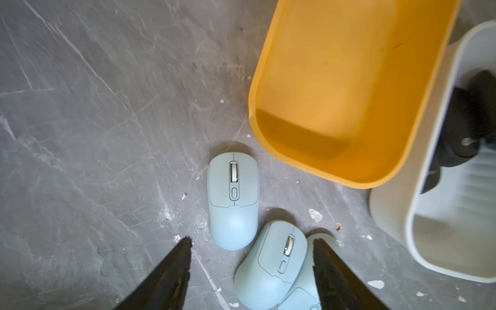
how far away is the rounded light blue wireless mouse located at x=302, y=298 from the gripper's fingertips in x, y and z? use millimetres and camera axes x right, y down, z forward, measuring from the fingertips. (59, 106, 99)
